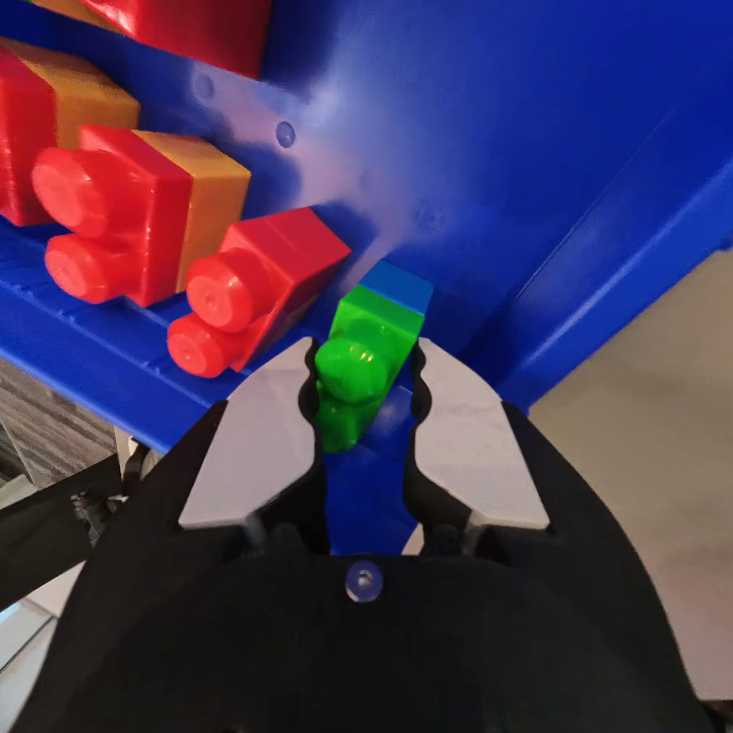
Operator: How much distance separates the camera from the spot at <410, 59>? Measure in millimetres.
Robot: I'd say 115 mm.
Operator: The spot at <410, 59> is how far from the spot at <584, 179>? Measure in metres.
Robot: Close to 0.079 m.
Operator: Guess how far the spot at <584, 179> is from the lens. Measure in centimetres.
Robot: Maybe 11.6 cm.
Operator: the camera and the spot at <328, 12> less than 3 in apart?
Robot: no
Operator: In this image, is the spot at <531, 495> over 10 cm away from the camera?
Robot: no
